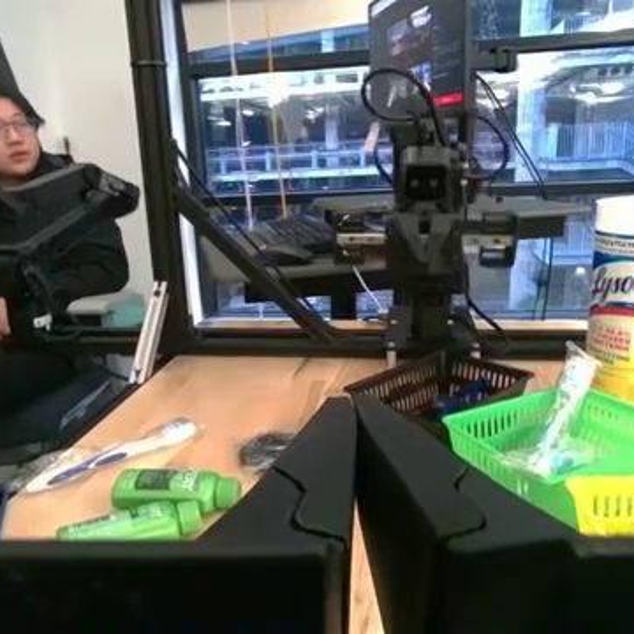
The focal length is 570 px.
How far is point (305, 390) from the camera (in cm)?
69.0
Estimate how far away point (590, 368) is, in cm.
50.9
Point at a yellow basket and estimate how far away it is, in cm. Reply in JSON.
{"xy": [624, 504], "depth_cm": 36.8}
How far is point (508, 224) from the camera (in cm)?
56.8
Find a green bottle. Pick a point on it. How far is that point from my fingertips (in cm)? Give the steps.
Where the fingertips would meet: at (360, 415), depth ≈ 10.9 cm
Green bottle: at (159, 520), depth ≈ 40.8 cm
Forward = object depth − fingertip depth = 40.8 − 10.9 = 29.9 cm
Right of the fingertips ≈ -11.5 cm
Down from the fingertips ≈ 12.7 cm
Straight-line distance = √(forward² + right² + down²) = √(29.9² + (-11.5)² + 12.7²) = 34.5 cm
